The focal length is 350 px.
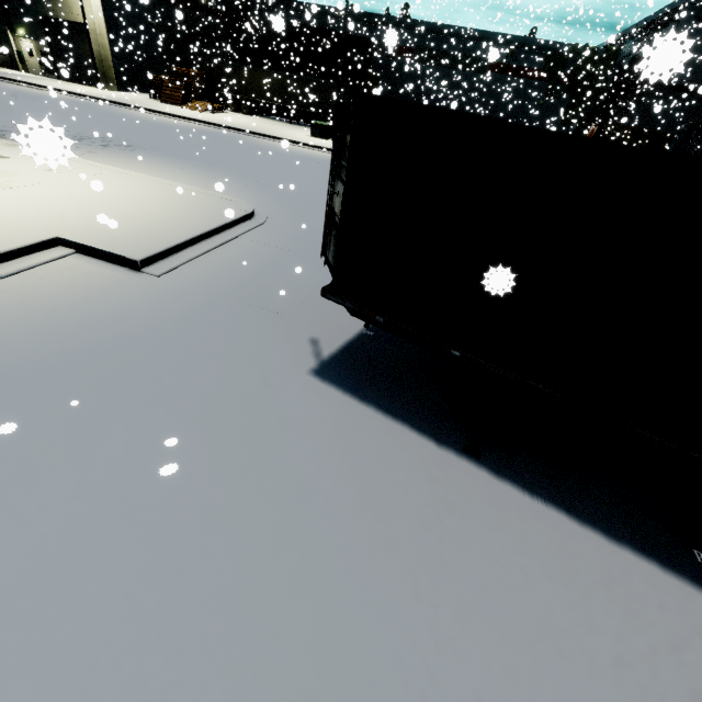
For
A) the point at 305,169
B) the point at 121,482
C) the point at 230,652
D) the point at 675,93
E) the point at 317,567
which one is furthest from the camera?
the point at 675,93

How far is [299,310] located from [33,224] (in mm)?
6261

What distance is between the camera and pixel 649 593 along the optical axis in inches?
141

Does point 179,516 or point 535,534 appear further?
point 535,534

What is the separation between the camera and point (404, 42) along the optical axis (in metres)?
41.4

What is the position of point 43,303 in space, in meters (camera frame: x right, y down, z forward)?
(-5.18, -0.80, 5.91)

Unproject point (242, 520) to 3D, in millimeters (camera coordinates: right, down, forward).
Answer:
(-1091, 1711, 3543)

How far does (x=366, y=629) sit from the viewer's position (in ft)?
9.82

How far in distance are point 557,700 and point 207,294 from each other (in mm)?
7237

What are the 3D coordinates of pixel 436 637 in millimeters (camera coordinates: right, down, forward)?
(730, 2464, 3016)

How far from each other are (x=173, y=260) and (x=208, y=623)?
6961 mm

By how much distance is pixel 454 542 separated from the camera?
370 centimetres

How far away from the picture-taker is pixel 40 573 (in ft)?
9.67

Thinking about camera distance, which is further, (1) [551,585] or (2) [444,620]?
(1) [551,585]

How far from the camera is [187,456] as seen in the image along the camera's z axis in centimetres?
402

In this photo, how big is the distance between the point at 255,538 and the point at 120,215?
892 centimetres

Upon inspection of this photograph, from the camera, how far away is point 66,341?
5246mm

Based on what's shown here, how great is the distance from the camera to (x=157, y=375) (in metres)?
4.96

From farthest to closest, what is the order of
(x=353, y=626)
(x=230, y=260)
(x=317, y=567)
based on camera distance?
(x=230, y=260) > (x=317, y=567) > (x=353, y=626)

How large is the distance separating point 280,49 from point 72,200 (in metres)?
38.6

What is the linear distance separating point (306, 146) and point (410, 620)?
89.1 ft

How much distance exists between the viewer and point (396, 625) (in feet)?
9.96

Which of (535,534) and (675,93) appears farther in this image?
(675,93)
